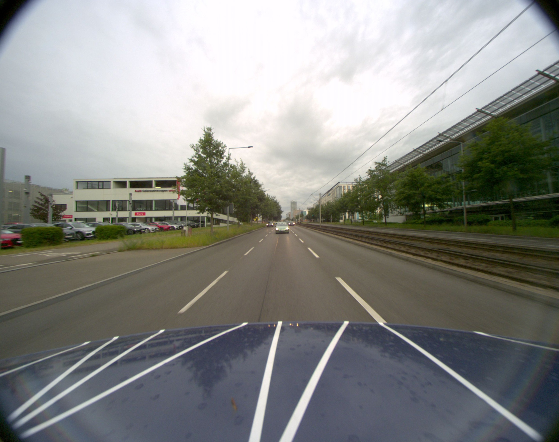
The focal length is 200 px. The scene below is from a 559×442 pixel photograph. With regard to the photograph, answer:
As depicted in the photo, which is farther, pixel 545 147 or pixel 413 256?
pixel 545 147

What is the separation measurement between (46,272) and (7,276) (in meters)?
0.76

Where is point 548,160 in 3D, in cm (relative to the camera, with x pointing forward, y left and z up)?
(1744, -2378, 554)

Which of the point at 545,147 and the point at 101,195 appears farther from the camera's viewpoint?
the point at 101,195

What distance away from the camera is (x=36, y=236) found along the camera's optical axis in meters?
11.0

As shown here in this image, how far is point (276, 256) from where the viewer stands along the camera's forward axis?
9363 millimetres

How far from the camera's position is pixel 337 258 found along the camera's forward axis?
835 centimetres

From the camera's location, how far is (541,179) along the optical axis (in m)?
18.9

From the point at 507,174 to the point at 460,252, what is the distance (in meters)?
15.2

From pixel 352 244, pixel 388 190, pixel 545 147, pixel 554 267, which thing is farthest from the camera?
pixel 388 190

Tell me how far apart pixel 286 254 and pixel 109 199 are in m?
53.7

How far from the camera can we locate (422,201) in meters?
30.8

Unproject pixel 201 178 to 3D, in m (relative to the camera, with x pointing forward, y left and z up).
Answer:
(19.27, 7.75, 4.39)

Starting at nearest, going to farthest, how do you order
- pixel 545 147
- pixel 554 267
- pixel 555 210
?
1. pixel 554 267
2. pixel 545 147
3. pixel 555 210

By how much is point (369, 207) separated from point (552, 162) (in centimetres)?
2580

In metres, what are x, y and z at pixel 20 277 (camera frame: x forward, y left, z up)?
(6.05, 8.03, -1.68)

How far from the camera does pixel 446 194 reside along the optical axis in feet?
97.5

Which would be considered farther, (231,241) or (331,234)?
(331,234)

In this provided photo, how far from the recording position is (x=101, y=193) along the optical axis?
4541 cm

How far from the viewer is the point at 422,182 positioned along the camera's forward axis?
30.0 m

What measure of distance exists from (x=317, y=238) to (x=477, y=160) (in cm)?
1833

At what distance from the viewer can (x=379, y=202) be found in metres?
45.9

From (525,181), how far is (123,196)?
2568 inches
